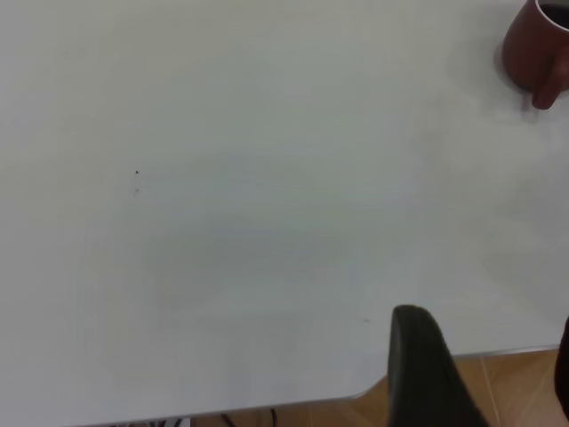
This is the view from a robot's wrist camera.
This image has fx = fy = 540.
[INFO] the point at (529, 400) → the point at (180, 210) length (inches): 41.7
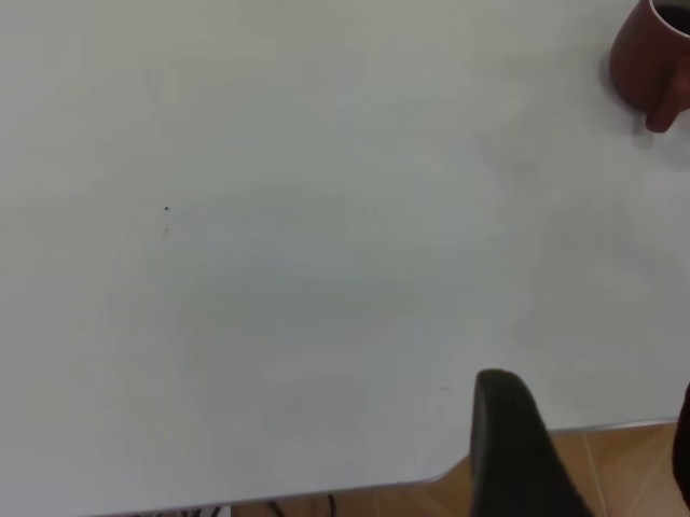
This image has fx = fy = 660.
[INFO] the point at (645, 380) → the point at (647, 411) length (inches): 0.9
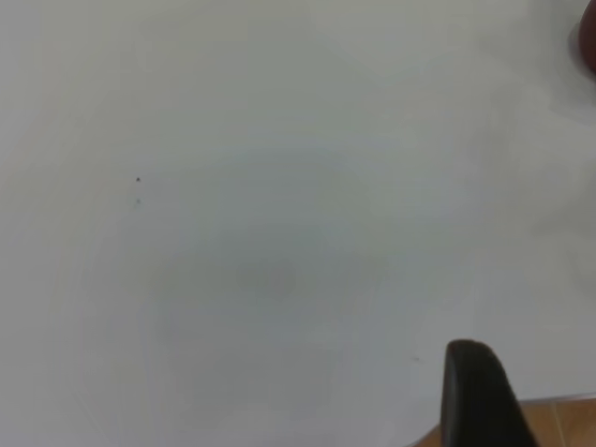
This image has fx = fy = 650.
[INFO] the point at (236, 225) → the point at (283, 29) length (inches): 8.1
